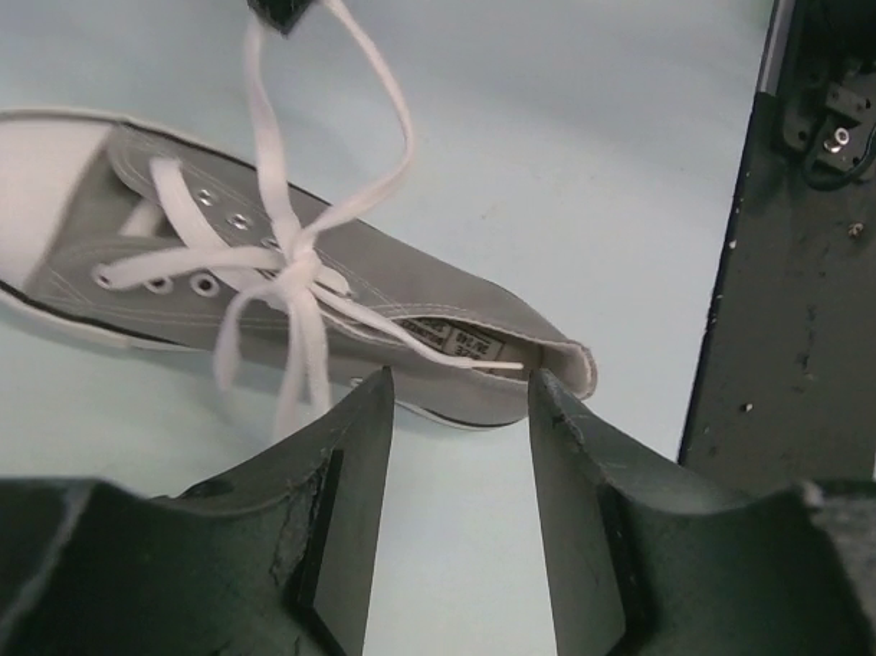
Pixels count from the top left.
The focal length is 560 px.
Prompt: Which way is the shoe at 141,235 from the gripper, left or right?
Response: Left

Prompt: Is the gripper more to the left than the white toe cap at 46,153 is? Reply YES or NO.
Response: NO

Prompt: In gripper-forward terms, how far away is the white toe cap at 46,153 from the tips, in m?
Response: 0.091 m

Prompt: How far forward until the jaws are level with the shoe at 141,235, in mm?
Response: 69 mm

